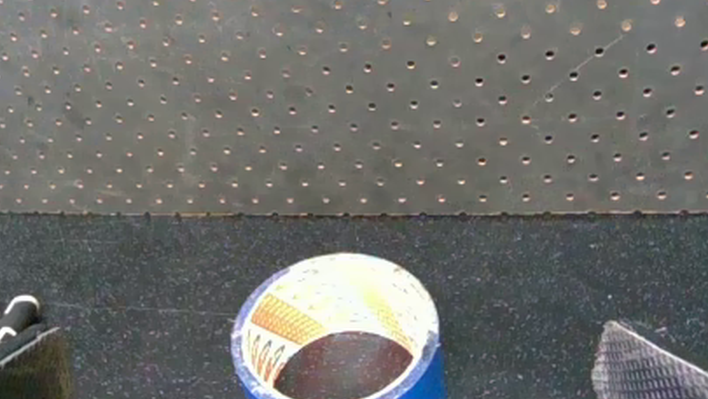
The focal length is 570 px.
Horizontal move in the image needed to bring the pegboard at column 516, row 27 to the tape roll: left.
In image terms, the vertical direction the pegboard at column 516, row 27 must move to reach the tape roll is down.
